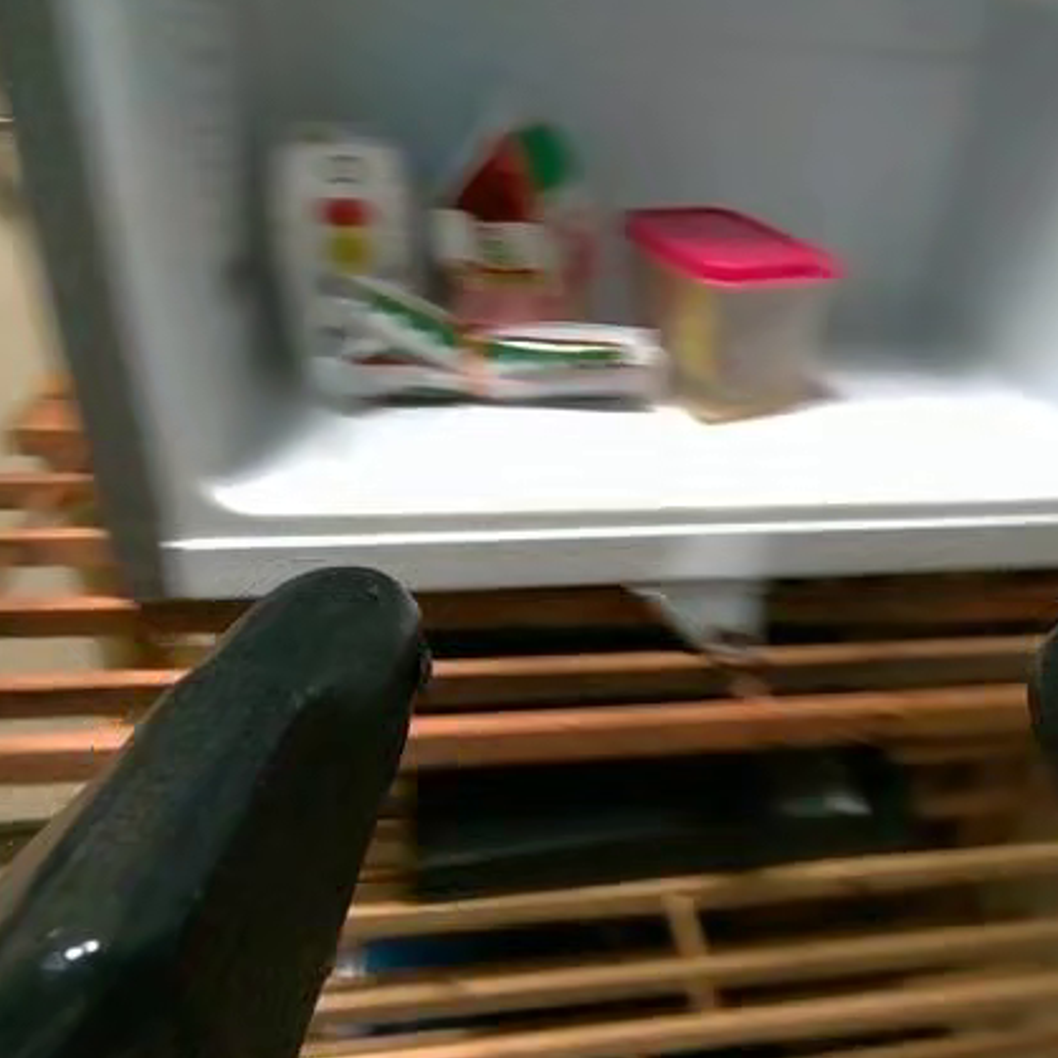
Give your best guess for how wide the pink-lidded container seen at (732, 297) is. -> About 7.2 cm
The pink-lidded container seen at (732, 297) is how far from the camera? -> About 40.4 cm
